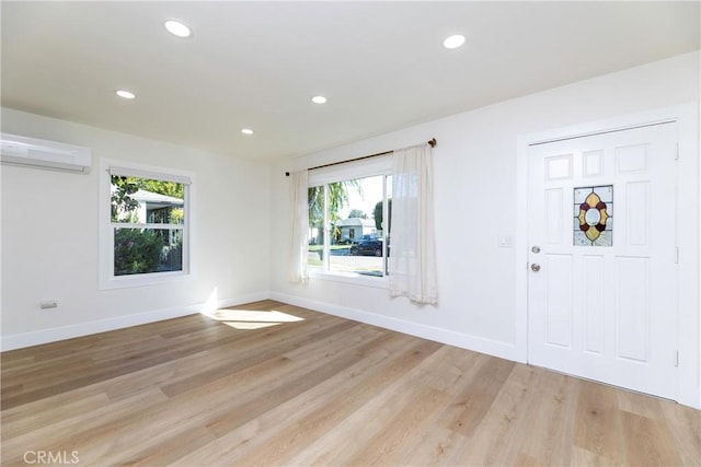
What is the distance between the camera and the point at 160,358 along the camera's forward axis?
2.94 metres

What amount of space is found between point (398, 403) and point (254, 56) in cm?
274

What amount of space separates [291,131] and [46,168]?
8.94 ft

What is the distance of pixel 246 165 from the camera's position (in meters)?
5.20

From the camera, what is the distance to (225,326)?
12.9 feet

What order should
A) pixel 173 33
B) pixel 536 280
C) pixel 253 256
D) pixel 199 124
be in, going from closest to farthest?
pixel 173 33
pixel 536 280
pixel 199 124
pixel 253 256

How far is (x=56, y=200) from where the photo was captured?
11.1 feet

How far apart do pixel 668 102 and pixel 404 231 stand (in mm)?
2419

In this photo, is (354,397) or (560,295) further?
(560,295)

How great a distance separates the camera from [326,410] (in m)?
2.09

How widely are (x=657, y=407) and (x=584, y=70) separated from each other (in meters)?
2.57

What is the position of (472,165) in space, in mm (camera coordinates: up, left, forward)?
(720, -1295, 3166)

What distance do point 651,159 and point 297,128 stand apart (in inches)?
132

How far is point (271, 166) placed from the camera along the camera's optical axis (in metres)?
5.55

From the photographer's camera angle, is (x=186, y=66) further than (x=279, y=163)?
No

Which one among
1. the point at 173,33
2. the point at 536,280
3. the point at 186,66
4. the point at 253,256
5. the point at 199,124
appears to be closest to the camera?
the point at 173,33

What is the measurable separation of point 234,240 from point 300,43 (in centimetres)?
372

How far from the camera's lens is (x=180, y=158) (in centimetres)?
440

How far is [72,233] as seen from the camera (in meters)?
3.51

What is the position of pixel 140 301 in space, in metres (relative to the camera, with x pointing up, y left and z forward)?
(-0.92, 2.84, 4.04)

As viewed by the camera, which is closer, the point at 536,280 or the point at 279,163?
the point at 536,280

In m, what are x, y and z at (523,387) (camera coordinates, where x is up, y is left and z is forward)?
(-1.23, -1.38, 2.38)

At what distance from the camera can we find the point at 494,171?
3.02m
